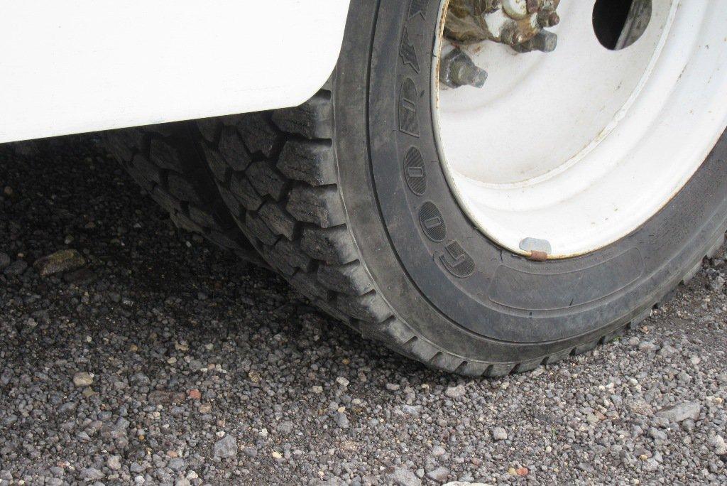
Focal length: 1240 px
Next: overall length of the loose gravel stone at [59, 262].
0.09 m
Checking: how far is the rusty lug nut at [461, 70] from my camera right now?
1.93 m
